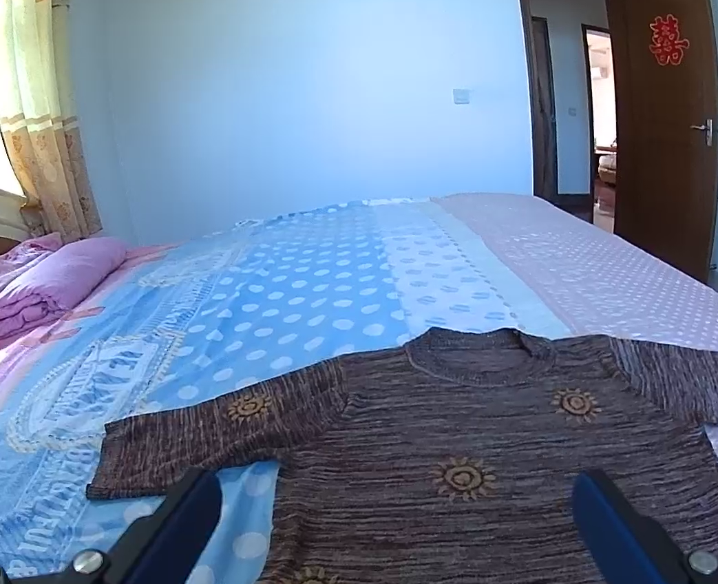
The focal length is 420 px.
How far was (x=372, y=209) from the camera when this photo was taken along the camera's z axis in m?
1.425

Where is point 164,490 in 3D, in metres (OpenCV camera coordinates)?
(-0.199, 0.189, 0.355)

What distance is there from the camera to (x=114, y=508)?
13.05 inches

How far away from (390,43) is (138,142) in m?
1.577

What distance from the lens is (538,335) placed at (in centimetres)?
53.2

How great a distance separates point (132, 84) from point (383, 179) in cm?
168.6

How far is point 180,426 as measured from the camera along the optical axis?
0.457 m

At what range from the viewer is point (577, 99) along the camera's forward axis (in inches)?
144.03

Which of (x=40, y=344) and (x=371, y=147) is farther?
(x=371, y=147)

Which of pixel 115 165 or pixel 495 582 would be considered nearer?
pixel 495 582

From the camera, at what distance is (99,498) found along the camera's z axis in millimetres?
342

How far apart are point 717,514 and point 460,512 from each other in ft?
0.750

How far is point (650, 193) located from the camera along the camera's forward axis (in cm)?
222.8

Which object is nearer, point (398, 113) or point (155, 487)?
point (155, 487)

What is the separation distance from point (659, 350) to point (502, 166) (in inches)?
85.09

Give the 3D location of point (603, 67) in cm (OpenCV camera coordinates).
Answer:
(252.0, -255.0, 352.2)

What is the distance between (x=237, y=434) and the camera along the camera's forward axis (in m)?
0.433

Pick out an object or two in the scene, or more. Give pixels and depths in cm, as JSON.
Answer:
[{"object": "sweater", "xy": [473, 536], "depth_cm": 26.7}]
